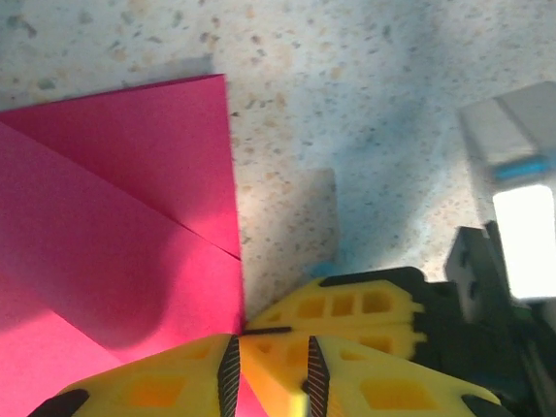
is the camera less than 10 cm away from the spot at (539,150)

yes

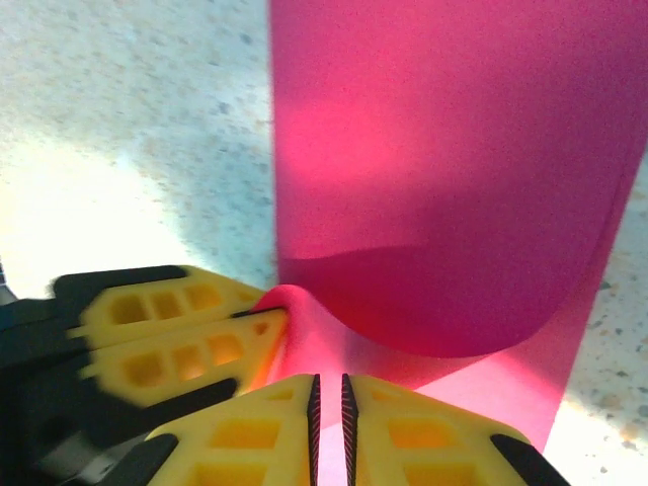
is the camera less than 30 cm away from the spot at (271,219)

yes

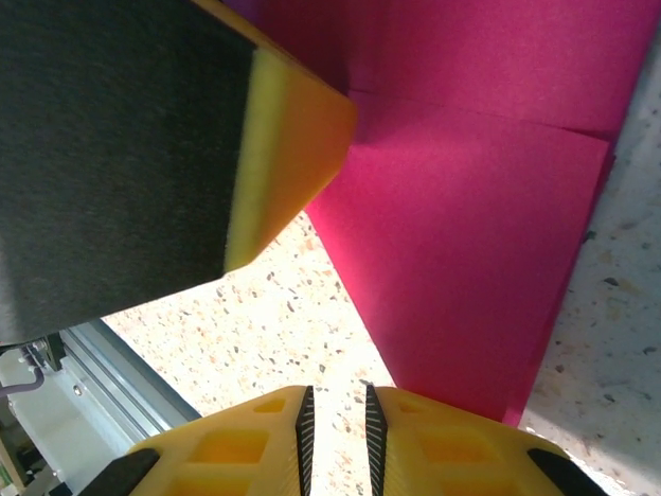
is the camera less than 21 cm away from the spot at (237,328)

yes

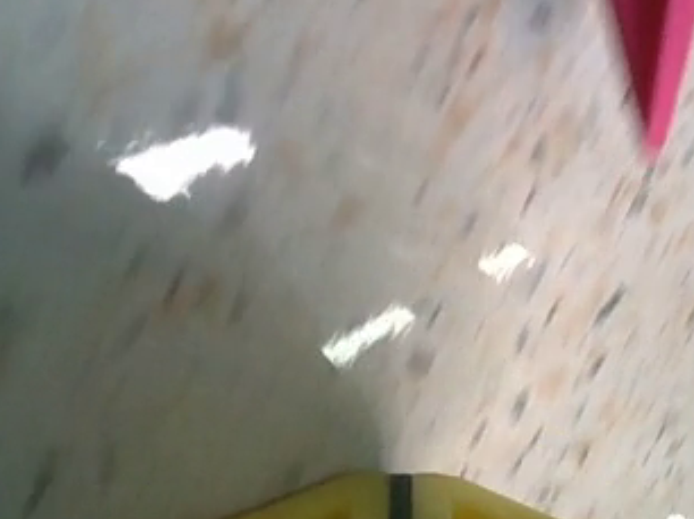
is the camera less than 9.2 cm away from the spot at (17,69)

yes

